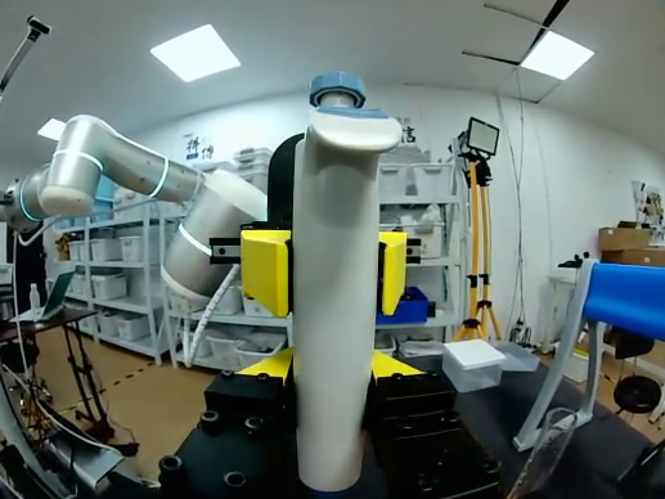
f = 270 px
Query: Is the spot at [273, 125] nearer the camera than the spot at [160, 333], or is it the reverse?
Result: the spot at [160, 333]
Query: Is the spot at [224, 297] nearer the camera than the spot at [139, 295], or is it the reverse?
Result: the spot at [224, 297]
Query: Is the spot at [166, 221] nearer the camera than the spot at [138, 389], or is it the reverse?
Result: the spot at [138, 389]
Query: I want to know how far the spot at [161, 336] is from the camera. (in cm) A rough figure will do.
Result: 210 cm
